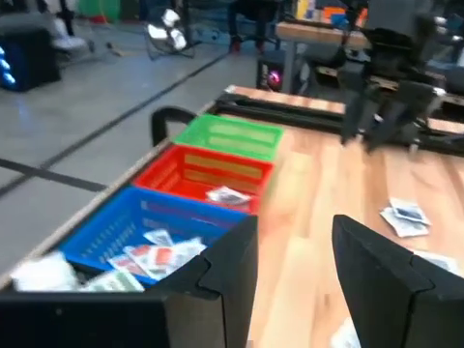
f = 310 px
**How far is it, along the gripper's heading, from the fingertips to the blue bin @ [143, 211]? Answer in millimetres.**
242 millimetres.

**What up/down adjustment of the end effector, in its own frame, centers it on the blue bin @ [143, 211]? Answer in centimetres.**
11.2 centimetres down.

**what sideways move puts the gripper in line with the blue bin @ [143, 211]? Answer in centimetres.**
16.2 centimetres to the left.

